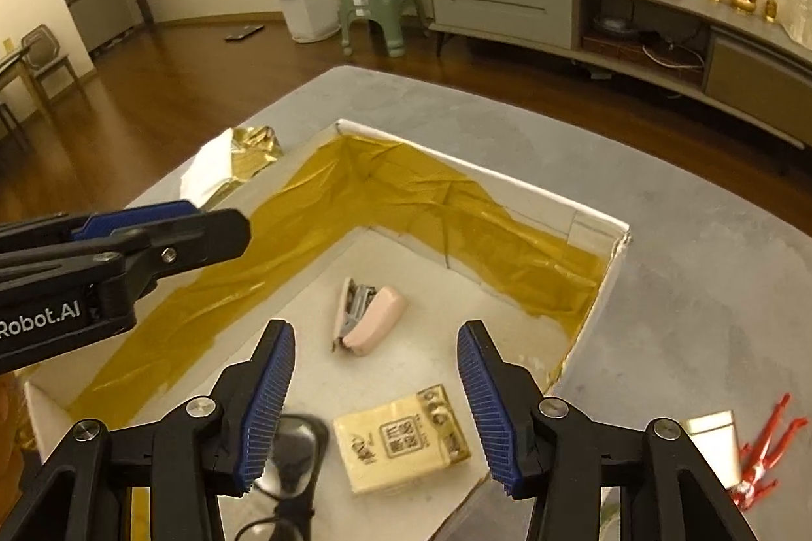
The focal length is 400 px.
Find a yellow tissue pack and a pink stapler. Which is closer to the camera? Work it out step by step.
Yellow tissue pack: pixel (406, 439), depth: about 21.7 cm
Pink stapler: pixel (366, 315), depth: about 28.9 cm
Compare the depths: 21.7 < 28.9
Closer: yellow tissue pack
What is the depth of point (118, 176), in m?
1.599
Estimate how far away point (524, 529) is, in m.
0.180
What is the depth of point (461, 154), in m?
0.443
